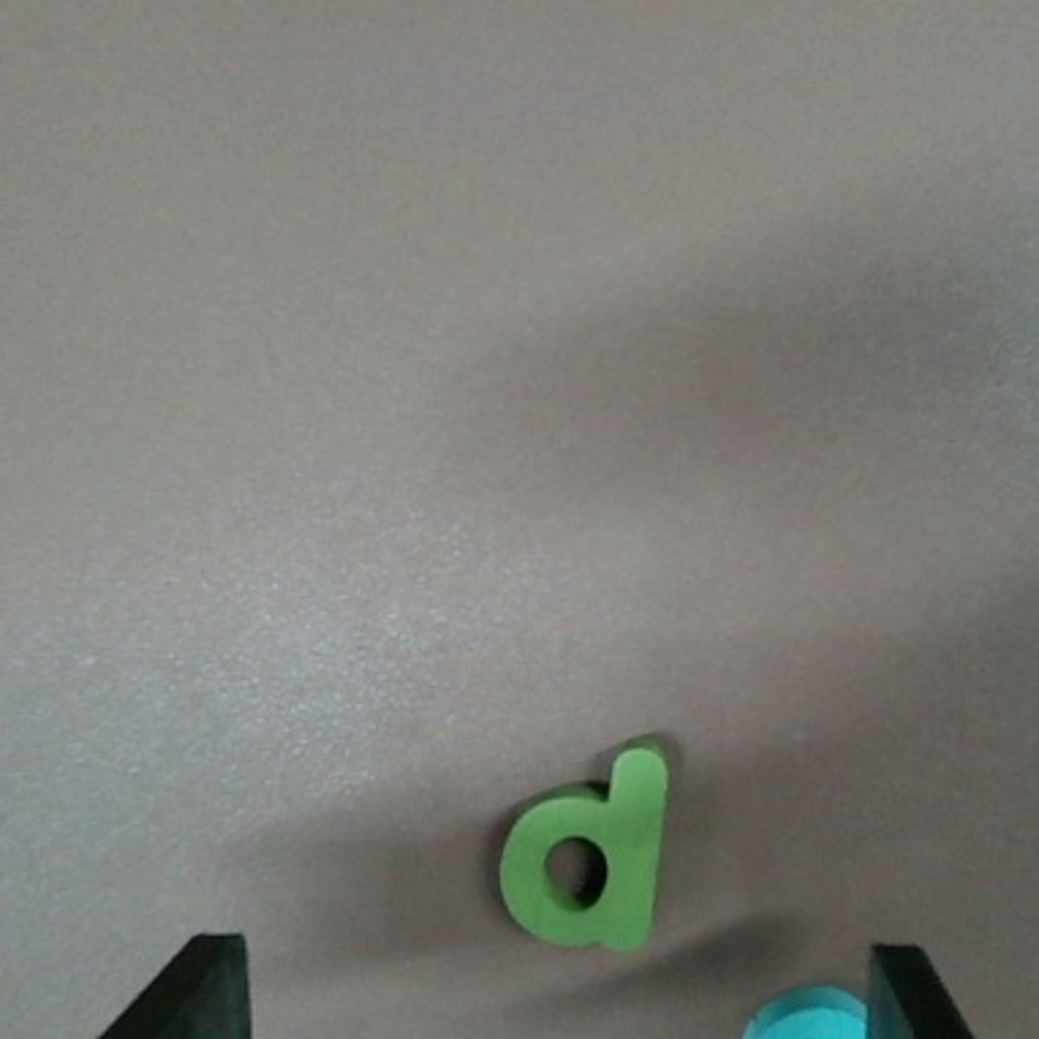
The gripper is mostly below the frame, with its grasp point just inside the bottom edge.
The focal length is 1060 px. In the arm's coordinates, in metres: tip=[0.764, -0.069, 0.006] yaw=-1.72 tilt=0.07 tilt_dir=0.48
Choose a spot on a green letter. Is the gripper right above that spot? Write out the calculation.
Green letter: pixel (588, 852)
Spot straight below the gripper: (564, 976)
Error right in the picture ≈ 0.005 m
Error up in the picture ≈ 0.021 m
Picture right, in the arm's axes = (cos(yaw), sin(yaw)) = (cos(-1.72), sin(-1.72)) = (-0.149, -0.989)
Picture up, in the arm's axes = (-sin(yaw), cos(yaw)) = (0.989, -0.149)
Move = error right × picture right + error up × picture up = 0.005 × (-0.149, -0.989) + 0.021 × (0.989, -0.149) = (0.020, -0.008) m
New position = tip + move = (0.764, -0.069) + (0.020, -0.008) = (0.784, -0.077) m
Length of the move = √(0.020² + (-0.008)²) = 0.022 m
Lined up (within 0.02 m)? 0.022 ≥ 0.02, so no
